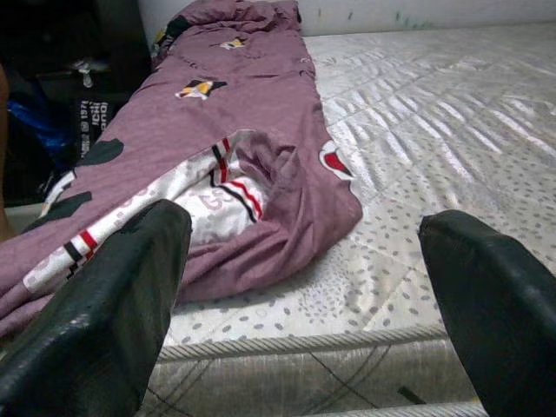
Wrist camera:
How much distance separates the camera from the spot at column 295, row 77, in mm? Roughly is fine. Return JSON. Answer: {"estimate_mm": 857}
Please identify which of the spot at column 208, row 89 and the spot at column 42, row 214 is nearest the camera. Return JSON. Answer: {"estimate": "spot at column 42, row 214"}
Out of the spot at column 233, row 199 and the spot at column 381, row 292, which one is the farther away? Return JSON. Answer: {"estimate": "spot at column 233, row 199"}
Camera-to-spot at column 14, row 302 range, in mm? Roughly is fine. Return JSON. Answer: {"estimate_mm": 302}
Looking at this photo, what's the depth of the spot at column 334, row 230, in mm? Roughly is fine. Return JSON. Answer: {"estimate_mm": 385}
